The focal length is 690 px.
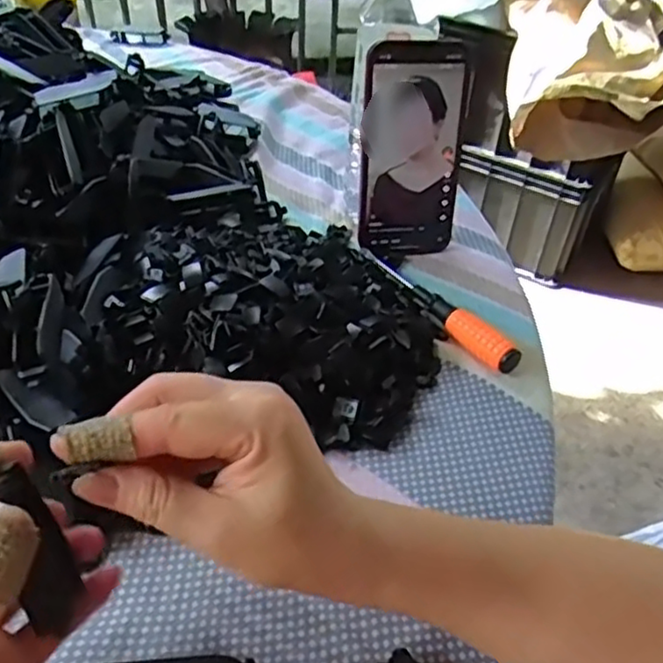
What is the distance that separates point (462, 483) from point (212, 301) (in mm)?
184

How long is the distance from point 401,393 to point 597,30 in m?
1.405

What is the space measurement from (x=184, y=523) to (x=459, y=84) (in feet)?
1.275

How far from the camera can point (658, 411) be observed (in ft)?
5.189

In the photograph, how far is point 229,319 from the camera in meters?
0.412

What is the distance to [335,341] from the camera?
16.57 inches

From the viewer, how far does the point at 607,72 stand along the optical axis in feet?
4.704

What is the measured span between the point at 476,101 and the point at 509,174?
211 millimetres

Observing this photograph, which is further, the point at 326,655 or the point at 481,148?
the point at 481,148

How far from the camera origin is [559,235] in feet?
6.146

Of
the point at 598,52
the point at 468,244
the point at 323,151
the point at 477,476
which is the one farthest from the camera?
the point at 598,52

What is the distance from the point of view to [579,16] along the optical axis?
157.2cm

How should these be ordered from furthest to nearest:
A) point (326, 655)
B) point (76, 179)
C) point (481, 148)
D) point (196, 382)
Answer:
point (481, 148) > point (76, 179) > point (326, 655) > point (196, 382)

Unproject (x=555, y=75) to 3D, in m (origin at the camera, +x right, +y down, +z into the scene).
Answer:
(0.450, -0.513, 1.385)

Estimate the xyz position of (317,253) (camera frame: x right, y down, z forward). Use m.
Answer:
(-0.010, -0.056, 0.491)

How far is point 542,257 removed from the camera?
6.372ft

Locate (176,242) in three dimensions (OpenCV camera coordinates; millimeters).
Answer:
(-108, -62, 479)

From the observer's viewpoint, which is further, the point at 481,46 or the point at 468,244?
the point at 481,46

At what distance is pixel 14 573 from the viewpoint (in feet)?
0.755

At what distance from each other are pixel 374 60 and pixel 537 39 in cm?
121.2

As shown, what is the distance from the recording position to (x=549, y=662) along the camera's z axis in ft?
0.947

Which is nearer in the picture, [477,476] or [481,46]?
[477,476]

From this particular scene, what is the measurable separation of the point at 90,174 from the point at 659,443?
1348 mm
